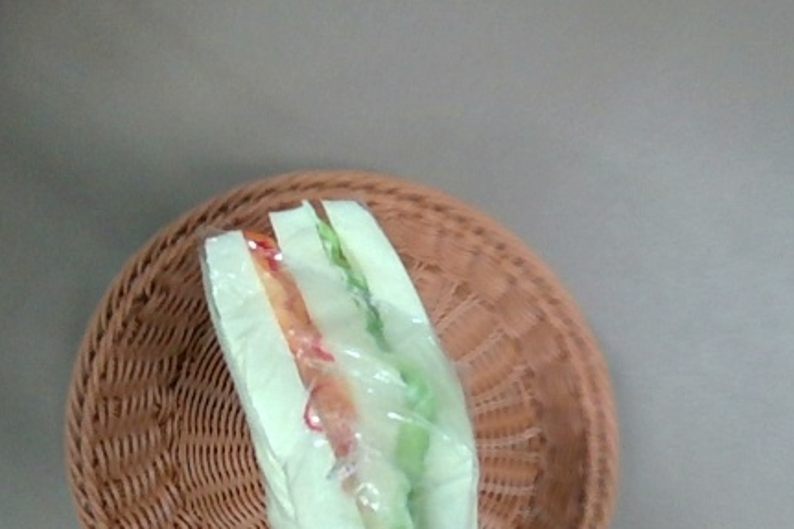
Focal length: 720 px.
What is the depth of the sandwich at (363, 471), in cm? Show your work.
True size: about 4.3 cm
Edges: (267, 498), (474, 440)
Size in the image = sqrt((474 - 267)^2 + (498 - 440)^2) = 215 px
Depth = focal length * true size / size in the image = 720 * 4.3 / 215 = 14.4 cm
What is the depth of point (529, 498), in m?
0.417
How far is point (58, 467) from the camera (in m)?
0.442
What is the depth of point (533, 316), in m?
0.378
